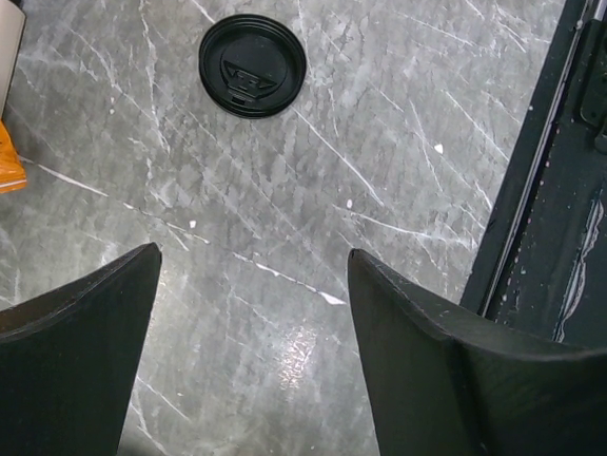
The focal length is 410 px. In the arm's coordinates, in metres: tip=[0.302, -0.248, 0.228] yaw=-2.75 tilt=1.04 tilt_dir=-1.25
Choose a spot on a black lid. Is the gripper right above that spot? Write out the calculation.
Black lid: at (252, 58)
Going straight down, the gripper lands at: (234, 265)
Error right in the image ≈ 0.011 m
Error up in the image ≈ 0.181 m
Image right, in the arm's axes = (cos(yaw), sin(yaw)) = (cos(-2.75), sin(-2.75)) = (-0.924, -0.382)
Image up, in the arm's axes = (-sin(yaw), cos(yaw)) = (0.382, -0.924)
Move = error right × image right + error up × image up = 0.011 × (-0.924, -0.382) + 0.181 × (0.382, -0.924) = (0.059, -0.171) m
New position = tip + move = (0.302, -0.248) + (0.059, -0.171) = (0.361, -0.419) m
Distance to move = √(0.059² + (-0.171)²) = 0.181 m
Lined up (within 0.02 m)? 0.181 ≥ 0.02, so no
